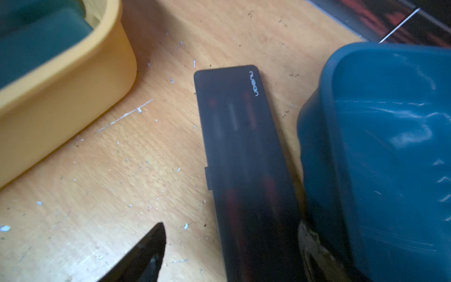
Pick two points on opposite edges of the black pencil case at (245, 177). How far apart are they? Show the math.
Real size ≈ 7.4 cm
Opposite edges: (207, 185), (289, 169)
Size in pixels = sqrt((289 - 207)^2 + (185 - 169)^2) = 84 px
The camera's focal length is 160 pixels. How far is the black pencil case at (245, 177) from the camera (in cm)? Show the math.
Depth = focal length * real size / size in pixels = 160 * 7.4 / 84 = 14.1 cm
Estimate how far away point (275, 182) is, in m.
0.14
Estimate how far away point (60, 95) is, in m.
0.10
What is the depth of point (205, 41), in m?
0.20
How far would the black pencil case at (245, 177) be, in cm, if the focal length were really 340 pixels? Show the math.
Depth = focal length * real size / size in pixels = 340 * 7.4 / 84 = 30.0 cm
